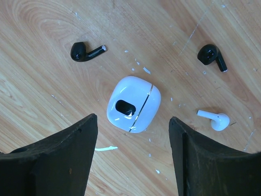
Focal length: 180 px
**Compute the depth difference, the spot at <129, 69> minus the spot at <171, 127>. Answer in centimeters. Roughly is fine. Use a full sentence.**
Measured from the camera, the spot at <129, 69> sits behind the spot at <171, 127> by 4 cm.

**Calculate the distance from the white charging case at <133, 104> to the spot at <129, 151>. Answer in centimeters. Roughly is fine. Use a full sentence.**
The distance of the white charging case at <133, 104> from the spot at <129, 151> is about 8 cm.

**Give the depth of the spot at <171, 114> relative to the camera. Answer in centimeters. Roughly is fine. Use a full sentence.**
The estimated depth of the spot at <171, 114> from the camera is 18 cm.

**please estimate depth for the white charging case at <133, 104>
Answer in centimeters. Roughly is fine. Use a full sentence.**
The distance between the camera and the white charging case at <133, 104> comes out to 16 cm.

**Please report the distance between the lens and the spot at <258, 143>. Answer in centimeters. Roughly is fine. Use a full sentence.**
The distance between the camera and the spot at <258, 143> comes out to 18 cm.

